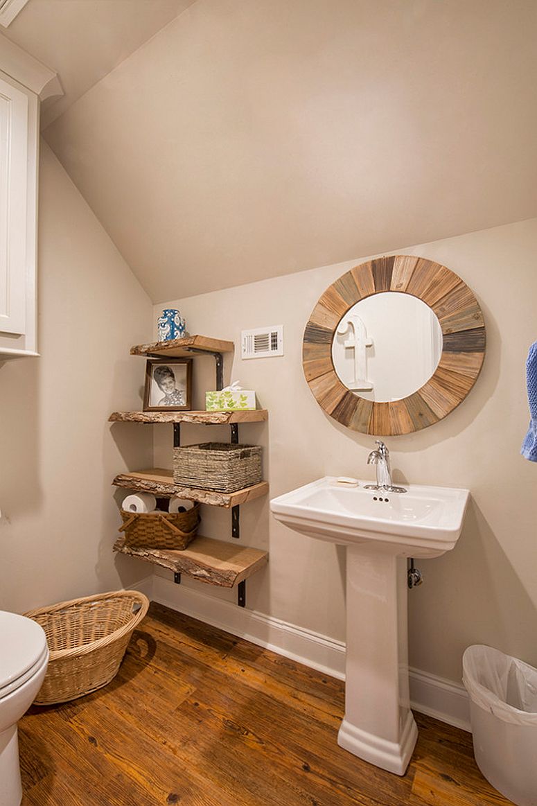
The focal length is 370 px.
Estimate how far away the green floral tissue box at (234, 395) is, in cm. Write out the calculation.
Edge pixels: (205, 398), (255, 396)
Actual span ≈ 24.7 cm
Apparent span = √((255 − 205)² + (398 − 396)²) = 50 px
Depth = focal length × actual span / apparent span = 370 × 24.7 / 50 = 182.8 cm
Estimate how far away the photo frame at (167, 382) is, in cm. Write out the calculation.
Edge pixels: (167, 360), (167, 411)
Actual span ≈ 30.1 cm
Apparent span = 411 − 360 = 51 px
Depth = focal length × actual span / apparent span = 370 × 30.1 / 51 = 218.4 cm
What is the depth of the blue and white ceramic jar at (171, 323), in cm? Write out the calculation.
Edge pixels: (171, 308), (171, 341)
Actual span ≈ 17.7 cm
Apparent span = 341 − 308 = 33 px
Depth = focal length × actual span / apparent span = 370 × 17.7 / 33 = 198.5 cm
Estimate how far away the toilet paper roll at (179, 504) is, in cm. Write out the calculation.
Edge pixels: (168, 505), (194, 505)
Actual span ≈ 14.1 cm
Apparent span = 194 − 168 = 26 px
Depth = focal length × actual span / apparent span = 370 × 14.1 / 26 = 200.7 cm
